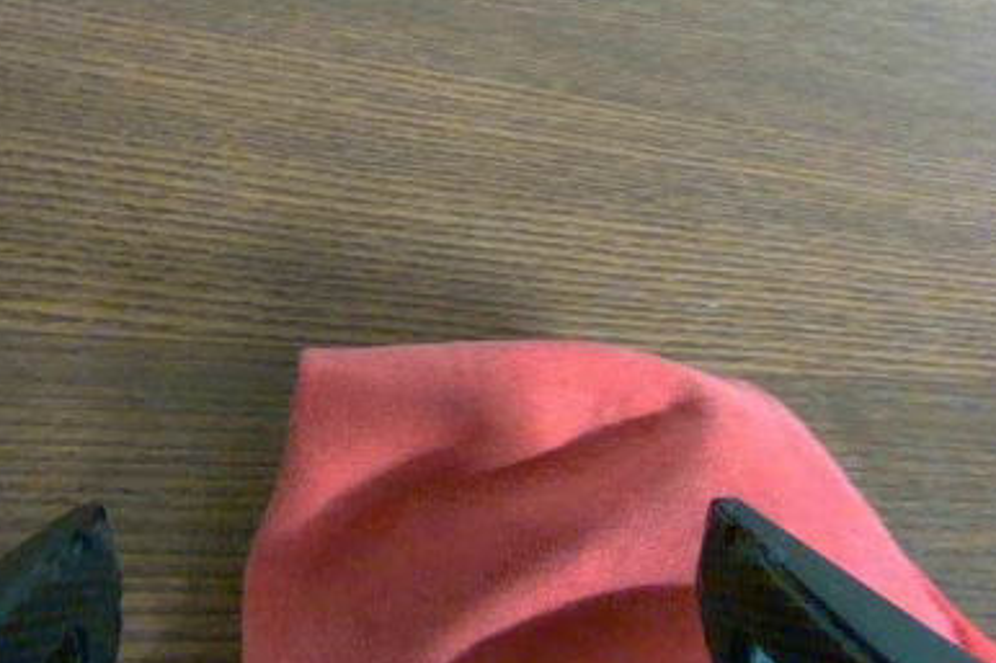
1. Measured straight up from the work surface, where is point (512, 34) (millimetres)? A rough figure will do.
0 mm
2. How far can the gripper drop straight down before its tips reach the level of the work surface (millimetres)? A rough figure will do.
53 mm
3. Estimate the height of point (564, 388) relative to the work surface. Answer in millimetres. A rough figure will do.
16 mm
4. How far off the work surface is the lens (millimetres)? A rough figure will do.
150 mm
